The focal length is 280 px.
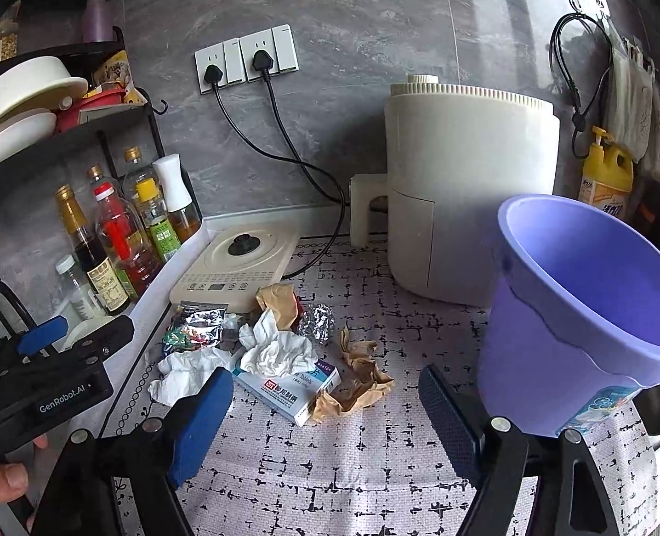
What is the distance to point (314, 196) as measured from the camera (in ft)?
1.674

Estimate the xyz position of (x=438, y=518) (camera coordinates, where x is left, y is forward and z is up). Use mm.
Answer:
(-86, 139, -189)

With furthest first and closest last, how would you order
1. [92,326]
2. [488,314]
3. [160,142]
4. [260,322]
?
[160,142] > [92,326] > [488,314] > [260,322]

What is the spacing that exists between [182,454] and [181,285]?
38.6 centimetres

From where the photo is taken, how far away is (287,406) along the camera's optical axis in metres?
0.225

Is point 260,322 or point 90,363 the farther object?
point 260,322

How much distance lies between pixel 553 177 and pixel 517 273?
0.196 m

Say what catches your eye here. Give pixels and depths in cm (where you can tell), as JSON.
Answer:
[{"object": "empty purple bucket", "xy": [590, 307]}, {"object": "brown paper", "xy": [356, 380], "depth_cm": 23.7}, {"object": "foil ball", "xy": [317, 321], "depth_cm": 28.8}, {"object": "cream air fryer", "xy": [466, 188], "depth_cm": 24.3}]

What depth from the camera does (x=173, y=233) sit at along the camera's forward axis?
453mm

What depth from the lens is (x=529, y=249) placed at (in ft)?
0.715

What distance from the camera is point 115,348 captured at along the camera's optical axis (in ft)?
0.411

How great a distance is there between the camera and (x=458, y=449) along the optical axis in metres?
0.068

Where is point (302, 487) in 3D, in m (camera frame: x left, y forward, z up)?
(0.022, 0.178, -0.177)

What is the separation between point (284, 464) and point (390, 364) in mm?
145

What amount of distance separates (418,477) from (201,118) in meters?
0.600

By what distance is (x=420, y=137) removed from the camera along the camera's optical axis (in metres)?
0.239

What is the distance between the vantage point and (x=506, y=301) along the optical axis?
0.159 meters

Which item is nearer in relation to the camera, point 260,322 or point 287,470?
point 287,470
